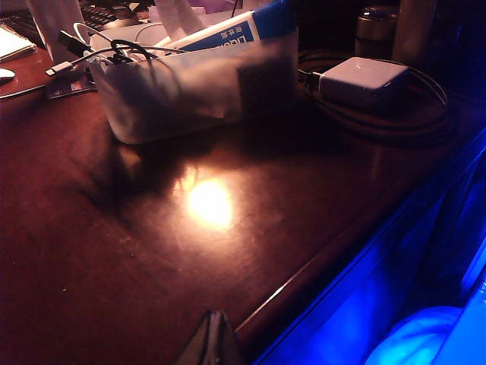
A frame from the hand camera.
If x were measured leftward from the right edge, which of the translucent box at (165,96) and the image centre would have the higher x, the object or the centre?
Answer:
the object
If the photo were rotated 360 degrees, which side would the white charger end up on, left or right?
Answer:
right
